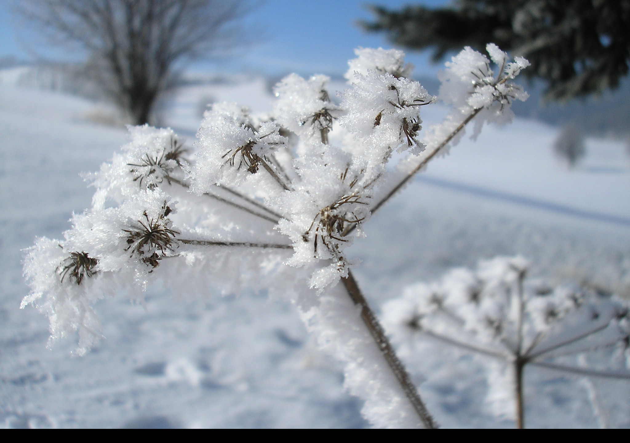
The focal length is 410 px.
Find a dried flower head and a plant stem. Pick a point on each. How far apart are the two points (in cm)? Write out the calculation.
Dried flower head: at (152, 237), depth ≈ 8.5 cm
Plant stem: at (388, 350), depth ≈ 11.2 cm
Offset in the image plane ≈ 6.3 cm
Depth offset = 11.2 - 8.5 = 2.7 cm
Straight-line distance = √(offset in the image plane² + depth offset²) = √(6.3² + 2.7²) = 6.9 cm
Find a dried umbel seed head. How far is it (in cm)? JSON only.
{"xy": [332, 224], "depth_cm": 8.1}
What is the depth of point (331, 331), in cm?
11.7
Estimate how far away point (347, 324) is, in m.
0.115
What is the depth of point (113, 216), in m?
0.085
